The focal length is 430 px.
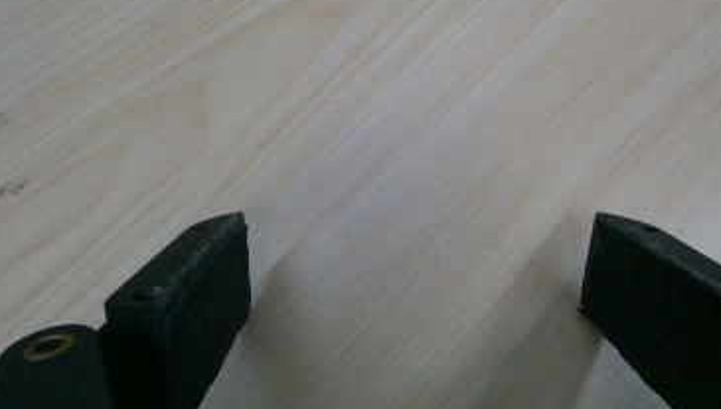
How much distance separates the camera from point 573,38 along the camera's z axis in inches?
5.16

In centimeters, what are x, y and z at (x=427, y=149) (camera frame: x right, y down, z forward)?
(1.9, -1.6, 12.1)

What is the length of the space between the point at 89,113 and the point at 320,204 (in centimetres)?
8.2

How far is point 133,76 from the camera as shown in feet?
0.463

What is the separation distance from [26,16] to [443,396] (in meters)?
0.186

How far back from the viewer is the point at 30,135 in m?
0.136

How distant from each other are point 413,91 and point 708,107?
84 mm

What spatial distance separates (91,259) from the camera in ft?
0.386

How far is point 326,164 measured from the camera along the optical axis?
12.2cm

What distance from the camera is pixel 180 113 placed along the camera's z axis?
0.437 feet

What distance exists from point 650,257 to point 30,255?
0.148 m

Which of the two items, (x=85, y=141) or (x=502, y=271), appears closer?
(x=502, y=271)

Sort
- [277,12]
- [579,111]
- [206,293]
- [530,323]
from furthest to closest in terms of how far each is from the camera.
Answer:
[277,12] > [579,111] > [530,323] > [206,293]

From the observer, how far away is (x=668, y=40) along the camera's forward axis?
12.8 cm

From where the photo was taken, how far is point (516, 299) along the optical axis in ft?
0.338

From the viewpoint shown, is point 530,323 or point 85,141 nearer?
point 530,323

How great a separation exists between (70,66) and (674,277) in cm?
17.7

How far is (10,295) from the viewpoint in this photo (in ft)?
0.380

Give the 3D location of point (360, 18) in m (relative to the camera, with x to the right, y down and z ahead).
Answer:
(0.000, -0.061, 0.142)

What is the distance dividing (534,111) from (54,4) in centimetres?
17.0

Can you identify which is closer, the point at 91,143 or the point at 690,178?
the point at 690,178

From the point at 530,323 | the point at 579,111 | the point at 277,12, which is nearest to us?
the point at 530,323

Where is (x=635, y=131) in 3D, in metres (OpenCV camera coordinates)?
(0.078, -0.021, 0.117)
